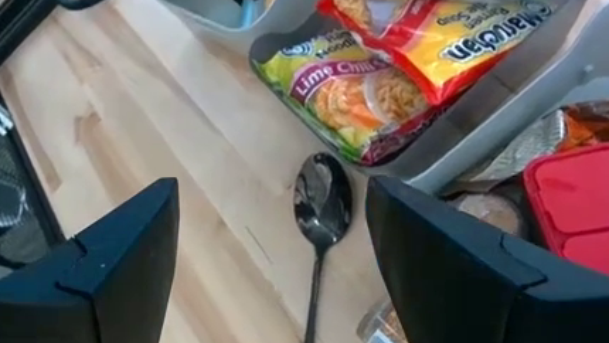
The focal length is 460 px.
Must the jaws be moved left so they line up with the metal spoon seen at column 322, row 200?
No

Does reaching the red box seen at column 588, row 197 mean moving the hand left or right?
Right, that's it.

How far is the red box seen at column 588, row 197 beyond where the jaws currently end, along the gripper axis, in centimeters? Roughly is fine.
About 9 cm.

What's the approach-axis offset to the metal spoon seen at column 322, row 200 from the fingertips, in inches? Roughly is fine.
Something like 8 in.

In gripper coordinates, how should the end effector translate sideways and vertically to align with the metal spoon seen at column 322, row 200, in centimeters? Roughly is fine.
Shift 5 cm right and 11 cm down.

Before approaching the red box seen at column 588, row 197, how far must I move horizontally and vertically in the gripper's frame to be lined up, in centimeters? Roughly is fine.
Move 15 cm right and 5 cm down.

